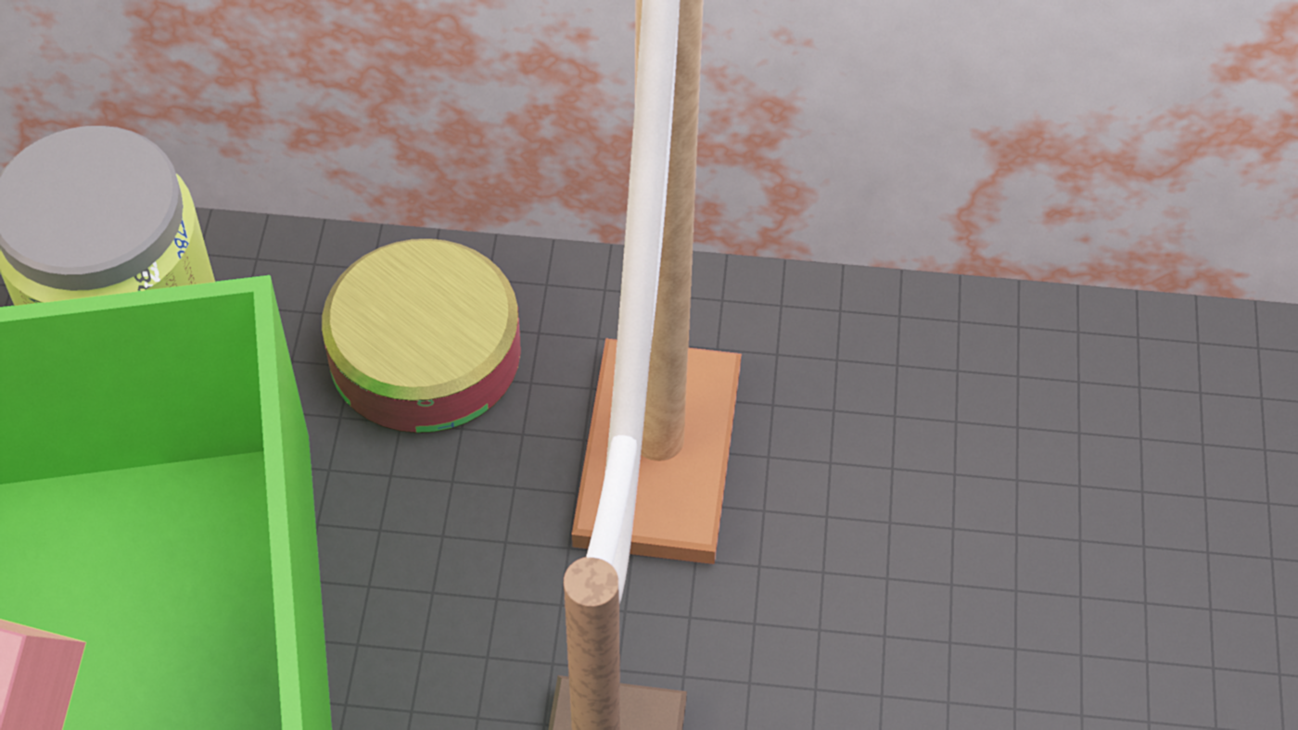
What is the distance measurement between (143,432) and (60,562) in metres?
0.064

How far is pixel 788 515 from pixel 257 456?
9.06 inches

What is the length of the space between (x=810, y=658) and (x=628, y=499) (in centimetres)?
19.1

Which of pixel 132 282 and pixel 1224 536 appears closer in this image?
pixel 132 282

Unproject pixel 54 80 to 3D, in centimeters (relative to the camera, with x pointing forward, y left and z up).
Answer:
(139.7, 39.0, 18.7)

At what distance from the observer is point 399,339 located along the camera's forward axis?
36.04 inches

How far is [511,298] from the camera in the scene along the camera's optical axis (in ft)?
3.051

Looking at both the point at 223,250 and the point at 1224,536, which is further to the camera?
the point at 223,250

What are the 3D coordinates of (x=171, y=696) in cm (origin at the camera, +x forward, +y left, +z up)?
(85.8, 19.2, -13.3)

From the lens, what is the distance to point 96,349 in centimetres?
84.1

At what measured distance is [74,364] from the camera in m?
0.847

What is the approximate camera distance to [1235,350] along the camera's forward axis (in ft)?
3.143

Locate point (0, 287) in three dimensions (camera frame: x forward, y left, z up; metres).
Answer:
(0.971, 0.295, 0.035)

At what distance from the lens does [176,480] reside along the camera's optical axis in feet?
2.996

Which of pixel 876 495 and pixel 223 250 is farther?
pixel 223 250

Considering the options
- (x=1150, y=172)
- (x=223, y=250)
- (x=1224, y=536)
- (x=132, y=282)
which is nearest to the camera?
(x=132, y=282)

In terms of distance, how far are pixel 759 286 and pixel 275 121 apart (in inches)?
21.30

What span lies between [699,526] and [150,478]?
23.6 cm

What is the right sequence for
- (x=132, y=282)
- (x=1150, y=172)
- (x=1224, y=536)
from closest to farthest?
1. (x=132, y=282)
2. (x=1224, y=536)
3. (x=1150, y=172)

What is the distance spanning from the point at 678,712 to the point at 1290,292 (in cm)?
76.5

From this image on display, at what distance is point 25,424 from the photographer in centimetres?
87.7

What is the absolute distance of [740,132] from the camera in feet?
4.493

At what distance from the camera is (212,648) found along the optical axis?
2.853ft
